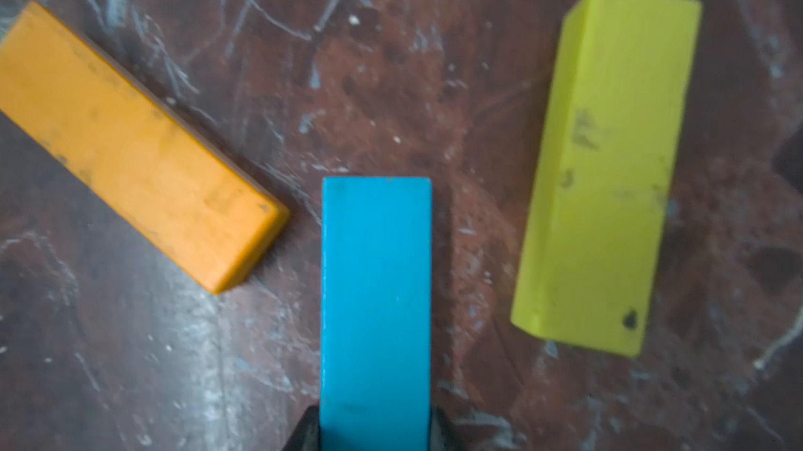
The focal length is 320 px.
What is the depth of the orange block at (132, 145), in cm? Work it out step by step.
Physical size ≈ 2.9 cm
Edge pixels: (93, 191), (164, 109)
Apparent size = sqrt((164 - 93)^2 + (191 - 109)^2) = 108 px
Depth = focal length * physical size / apparent size = 320 * 2.9 / 108 = 8.6 cm
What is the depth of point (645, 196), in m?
0.084
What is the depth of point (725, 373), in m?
0.096
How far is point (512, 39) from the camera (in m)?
0.097
